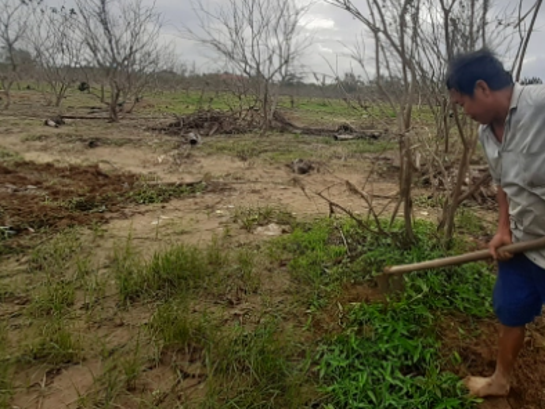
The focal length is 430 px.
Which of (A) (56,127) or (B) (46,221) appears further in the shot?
(A) (56,127)

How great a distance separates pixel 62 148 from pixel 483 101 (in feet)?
27.4

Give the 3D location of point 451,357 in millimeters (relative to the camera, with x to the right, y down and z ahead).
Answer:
(873, 735, 2031)

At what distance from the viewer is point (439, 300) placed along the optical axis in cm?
236

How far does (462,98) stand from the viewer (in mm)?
1558

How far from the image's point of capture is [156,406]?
198cm

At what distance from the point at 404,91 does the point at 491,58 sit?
1.19 metres

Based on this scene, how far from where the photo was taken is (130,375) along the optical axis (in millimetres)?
2124

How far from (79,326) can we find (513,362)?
2.21 meters

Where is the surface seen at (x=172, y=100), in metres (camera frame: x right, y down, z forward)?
(-5.22, -5.71, 23.69)

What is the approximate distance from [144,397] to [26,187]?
4035 mm

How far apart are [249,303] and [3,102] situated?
17807 millimetres

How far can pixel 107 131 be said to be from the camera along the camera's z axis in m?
10.9

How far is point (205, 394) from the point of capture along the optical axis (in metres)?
2.01

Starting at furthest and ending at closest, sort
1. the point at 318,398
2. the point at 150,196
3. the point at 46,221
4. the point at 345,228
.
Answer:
the point at 150,196, the point at 46,221, the point at 345,228, the point at 318,398

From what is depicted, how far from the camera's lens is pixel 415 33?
2443 mm

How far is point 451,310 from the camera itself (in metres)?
2.32

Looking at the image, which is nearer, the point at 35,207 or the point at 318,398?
the point at 318,398

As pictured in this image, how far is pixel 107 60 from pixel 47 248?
1142cm

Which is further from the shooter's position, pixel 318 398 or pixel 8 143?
pixel 8 143

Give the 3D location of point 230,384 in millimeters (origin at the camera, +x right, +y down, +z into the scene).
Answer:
(-165, 782, 2017)

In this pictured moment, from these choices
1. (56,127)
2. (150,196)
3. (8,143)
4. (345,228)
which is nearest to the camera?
(345,228)

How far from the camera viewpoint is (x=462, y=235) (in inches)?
139
